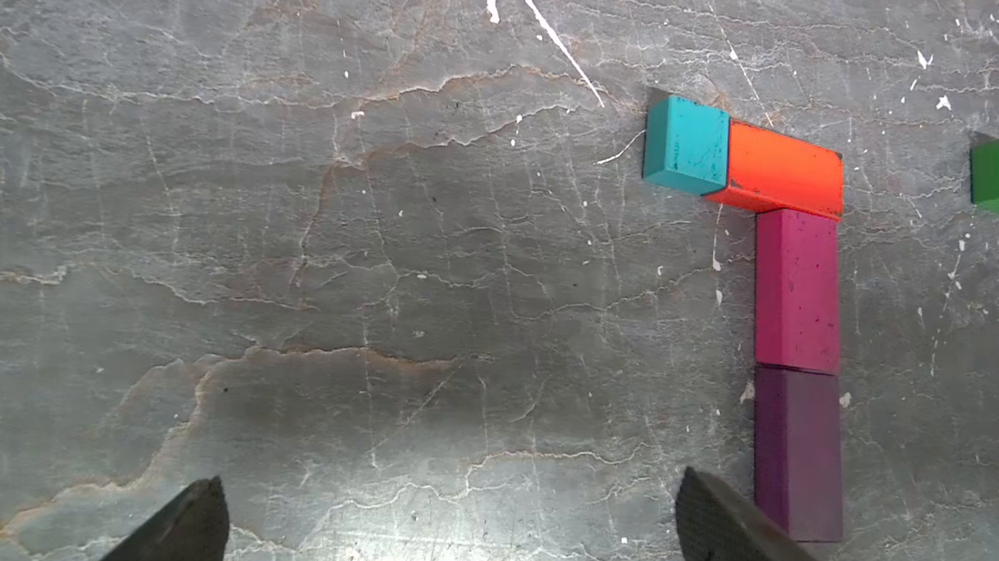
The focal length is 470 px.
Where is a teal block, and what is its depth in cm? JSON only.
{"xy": [687, 145], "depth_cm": 18.9}
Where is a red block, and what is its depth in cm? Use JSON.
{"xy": [785, 169], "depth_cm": 19.9}
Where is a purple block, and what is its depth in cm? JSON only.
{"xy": [795, 446], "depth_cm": 18.4}
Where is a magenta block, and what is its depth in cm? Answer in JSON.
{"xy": [795, 288], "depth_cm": 19.3}
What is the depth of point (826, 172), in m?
0.20
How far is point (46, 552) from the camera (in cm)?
13.2
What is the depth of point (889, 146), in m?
0.24
